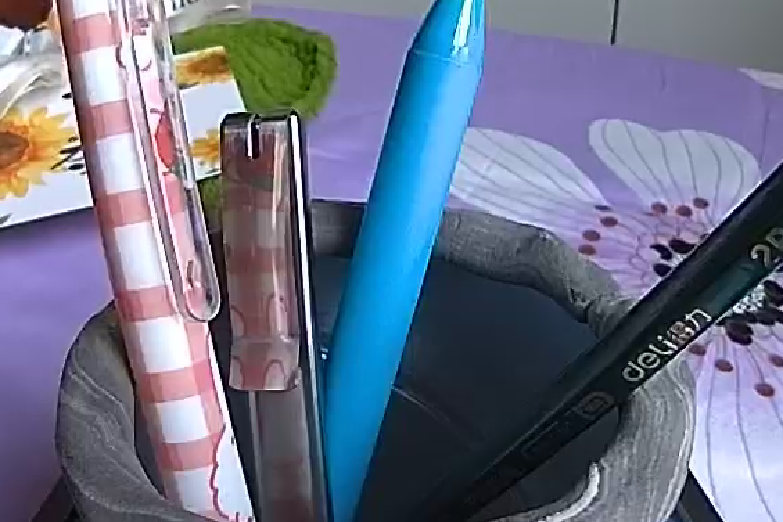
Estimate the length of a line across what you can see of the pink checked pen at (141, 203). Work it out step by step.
Actual size ≈ 1.2 cm
Edges: (95, 213), (197, 193)
Size in the image = sqrt((197 - 95)^2 + (213 - 193)^2) = 104 px
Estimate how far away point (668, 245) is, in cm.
28.6
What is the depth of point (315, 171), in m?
0.331
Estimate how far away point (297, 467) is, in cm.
10.4
